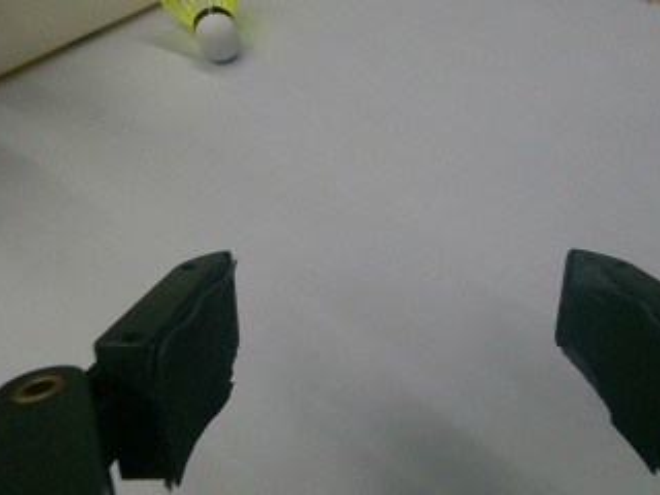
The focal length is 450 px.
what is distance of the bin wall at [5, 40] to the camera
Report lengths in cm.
29.6 centimetres

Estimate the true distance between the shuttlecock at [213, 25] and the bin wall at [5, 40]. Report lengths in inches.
5.3 inches

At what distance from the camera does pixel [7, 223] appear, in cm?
21.4 centimetres

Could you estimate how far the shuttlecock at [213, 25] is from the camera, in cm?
27.6 centimetres

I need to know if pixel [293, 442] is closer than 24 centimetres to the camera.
yes

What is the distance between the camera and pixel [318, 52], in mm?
289 millimetres

